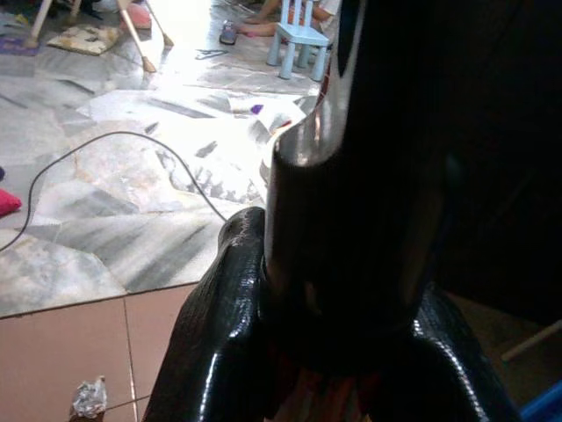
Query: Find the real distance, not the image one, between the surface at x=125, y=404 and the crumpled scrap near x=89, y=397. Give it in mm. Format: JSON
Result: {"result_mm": 76}
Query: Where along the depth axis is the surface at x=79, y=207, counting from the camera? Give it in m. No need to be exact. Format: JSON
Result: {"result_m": 1.15}
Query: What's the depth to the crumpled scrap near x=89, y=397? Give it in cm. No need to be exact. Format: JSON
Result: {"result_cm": 75}
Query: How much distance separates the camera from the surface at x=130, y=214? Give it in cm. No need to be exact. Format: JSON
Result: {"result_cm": 117}
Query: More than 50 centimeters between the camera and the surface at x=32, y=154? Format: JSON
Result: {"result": true}
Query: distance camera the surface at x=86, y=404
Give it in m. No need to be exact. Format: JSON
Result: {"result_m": 0.74}
